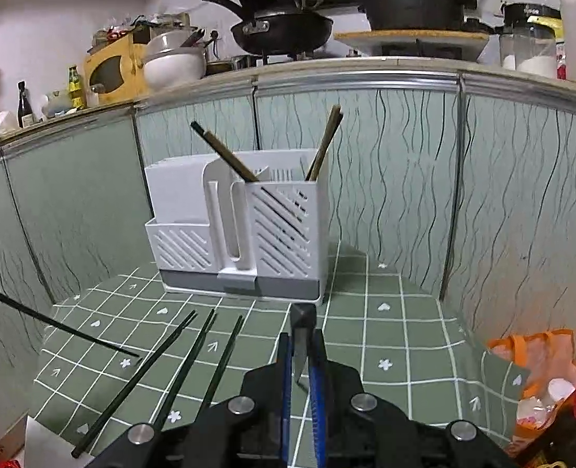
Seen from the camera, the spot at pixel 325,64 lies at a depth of 599 mm.
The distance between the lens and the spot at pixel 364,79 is 575 mm.
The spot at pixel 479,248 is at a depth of 582 mm.
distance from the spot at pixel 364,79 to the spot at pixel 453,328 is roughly 485 mm
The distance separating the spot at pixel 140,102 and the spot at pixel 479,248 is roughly 991 mm.
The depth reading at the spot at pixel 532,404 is 414 mm.
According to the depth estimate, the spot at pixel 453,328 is 330 mm from the camera.
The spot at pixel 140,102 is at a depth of 858 mm.
